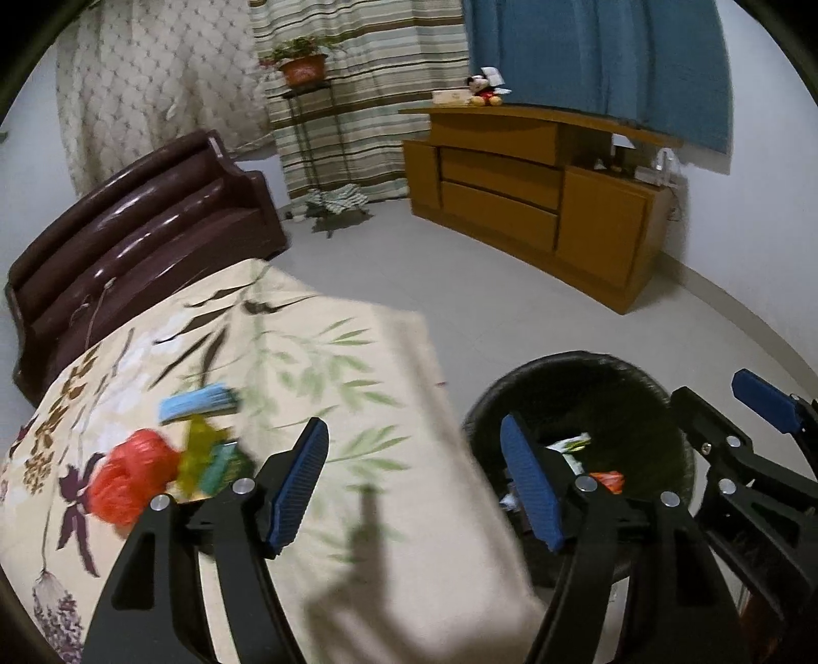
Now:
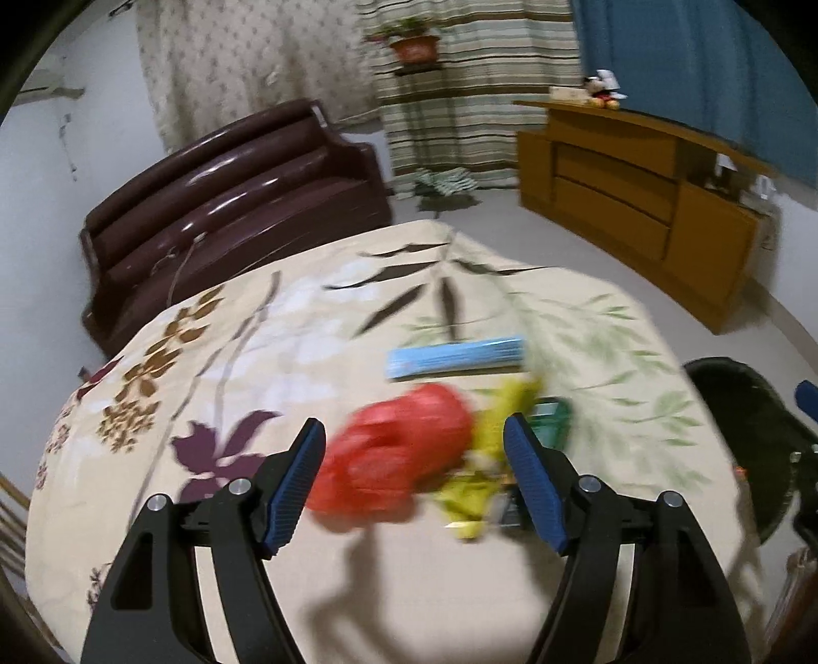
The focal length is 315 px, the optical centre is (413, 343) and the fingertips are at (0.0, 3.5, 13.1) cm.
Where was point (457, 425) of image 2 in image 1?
[155, 462]
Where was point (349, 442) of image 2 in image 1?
[102, 473]
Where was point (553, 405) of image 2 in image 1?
[232, 445]
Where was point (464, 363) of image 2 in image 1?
[193, 409]
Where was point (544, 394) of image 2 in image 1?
[235, 434]
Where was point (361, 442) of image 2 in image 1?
[107, 473]
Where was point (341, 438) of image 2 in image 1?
[101, 471]
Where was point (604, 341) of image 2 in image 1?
[318, 375]
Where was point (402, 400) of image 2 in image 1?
[127, 443]
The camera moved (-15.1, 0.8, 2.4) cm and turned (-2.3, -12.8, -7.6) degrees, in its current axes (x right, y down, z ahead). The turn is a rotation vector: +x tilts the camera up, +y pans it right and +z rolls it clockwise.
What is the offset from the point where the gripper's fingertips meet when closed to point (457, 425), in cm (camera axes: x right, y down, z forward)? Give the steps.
Same point in image 1: (155, 462)
Lens distortion: too large to triangulate
Estimated depth ≈ 13.8 cm
Right of the camera = (x − centre x) × depth / focal length = (457 − 413) × 13.8 / 315 = 1.9 cm
Down from the camera = (y − centre y) × depth / focal length = (425 − 343) × 13.8 / 315 = 3.6 cm
Offset = (right, down, depth) − fingertips = (1.9, 3.6, 13.8) − (0.0, 3.5, 13.1) = (1.9, 0.1, 0.7) cm
If I closed now, would that point be between the fingertips? maybe
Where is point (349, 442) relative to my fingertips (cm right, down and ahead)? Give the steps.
Same point in image 1: (102, 473)
Lens distortion: too large to triangulate
Estimated depth ≈ 13.6 cm
Right of the camera ≈ -2.9 cm
Down from the camera ≈ 4.5 cm
Offset = (right, down, depth) − fingertips = (-2.9, 4.5, 13.6) − (0.0, 3.5, 13.1) = (-2.9, 1.0, 0.5) cm
If I closed now, would that point be between the fingertips? maybe
